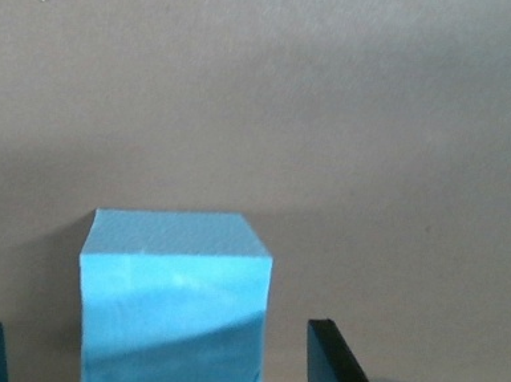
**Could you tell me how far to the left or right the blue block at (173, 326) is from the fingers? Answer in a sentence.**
Compared with the fingertips, the blue block at (173, 326) sits off to the side by 0.6 cm to the right.

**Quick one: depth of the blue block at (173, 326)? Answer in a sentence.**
The distance from the camera to the blue block at (173, 326) is 15.0 cm.

